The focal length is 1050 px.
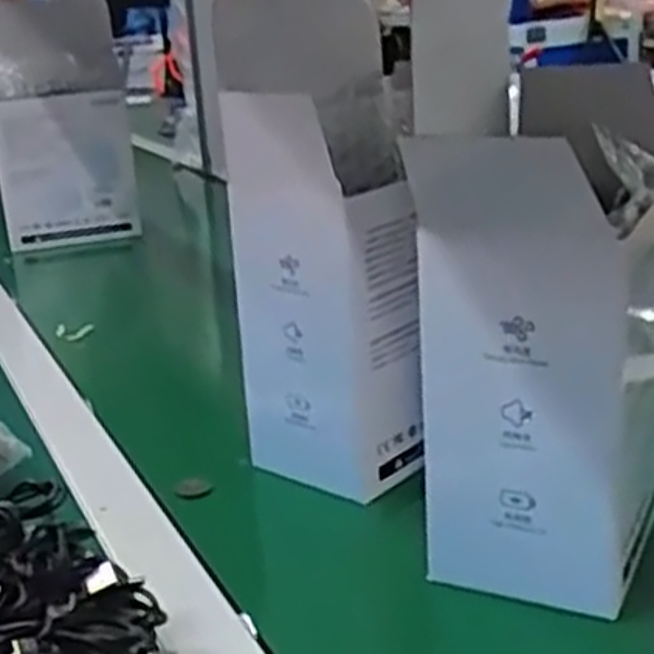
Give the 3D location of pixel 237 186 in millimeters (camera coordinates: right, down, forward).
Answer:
(-52, -81, 605)

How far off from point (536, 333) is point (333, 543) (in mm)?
217

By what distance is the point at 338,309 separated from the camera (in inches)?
23.85

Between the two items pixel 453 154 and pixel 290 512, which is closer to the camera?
pixel 453 154

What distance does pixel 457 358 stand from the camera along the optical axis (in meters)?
0.492

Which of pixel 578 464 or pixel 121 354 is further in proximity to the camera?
pixel 121 354

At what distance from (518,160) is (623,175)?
5.05 inches

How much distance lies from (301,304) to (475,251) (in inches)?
6.82

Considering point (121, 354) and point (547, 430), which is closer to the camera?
point (547, 430)

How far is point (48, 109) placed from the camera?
1287mm

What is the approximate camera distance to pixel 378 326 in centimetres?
60.8

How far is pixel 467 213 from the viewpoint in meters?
0.456

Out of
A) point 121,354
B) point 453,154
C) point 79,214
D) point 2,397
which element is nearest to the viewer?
point 453,154

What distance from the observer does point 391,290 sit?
607 mm

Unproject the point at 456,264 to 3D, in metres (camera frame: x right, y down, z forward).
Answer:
(0.058, -0.028, 0.473)

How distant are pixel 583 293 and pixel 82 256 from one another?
1.002 meters

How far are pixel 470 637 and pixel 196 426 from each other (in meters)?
1.059

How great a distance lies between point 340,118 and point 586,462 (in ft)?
0.751

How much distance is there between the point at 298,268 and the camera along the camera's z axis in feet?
2.012

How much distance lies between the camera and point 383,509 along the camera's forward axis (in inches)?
24.94

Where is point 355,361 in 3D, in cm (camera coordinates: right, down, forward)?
(1.7, 2.0, 61.8)

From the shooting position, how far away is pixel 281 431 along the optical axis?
65.0 cm

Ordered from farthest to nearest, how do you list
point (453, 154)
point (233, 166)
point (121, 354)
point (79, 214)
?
point (121, 354) → point (79, 214) → point (233, 166) → point (453, 154)
